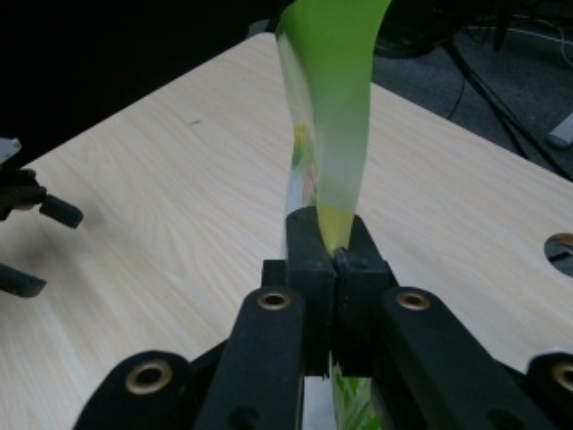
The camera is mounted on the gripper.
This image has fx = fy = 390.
The z-distance from the camera to the point at column 92, row 377 is 343 mm.
In this image, the depth of the point at column 487, row 296 is roughly 349 mm.
Measured in 3D, the distance from the point at column 92, row 377 to the point at column 237, row 133 is 322 mm.
The point at column 487, row 296 lies at a distance from the point at column 228, row 77 of about 458 mm.
The point at column 101, row 257 sits 418 mm from the camera.
In this image, the depth of the point at column 228, row 77 is roughly 590 mm.
